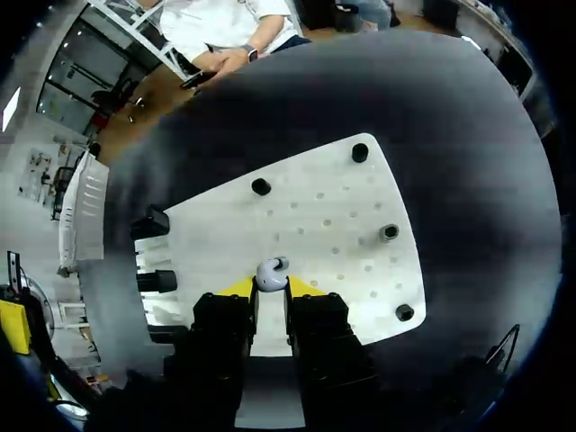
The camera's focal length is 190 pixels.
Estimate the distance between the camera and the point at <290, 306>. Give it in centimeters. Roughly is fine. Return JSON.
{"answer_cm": 9}
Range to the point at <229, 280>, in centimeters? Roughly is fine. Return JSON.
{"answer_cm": 15}
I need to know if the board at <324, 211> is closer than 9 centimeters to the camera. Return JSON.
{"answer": false}
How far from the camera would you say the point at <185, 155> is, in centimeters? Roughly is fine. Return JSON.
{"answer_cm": 21}
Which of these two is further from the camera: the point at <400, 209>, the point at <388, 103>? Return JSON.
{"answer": "point at <388, 103>"}
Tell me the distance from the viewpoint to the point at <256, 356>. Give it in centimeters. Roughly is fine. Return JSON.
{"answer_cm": 13}
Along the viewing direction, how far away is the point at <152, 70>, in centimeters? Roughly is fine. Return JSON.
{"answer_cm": 228}
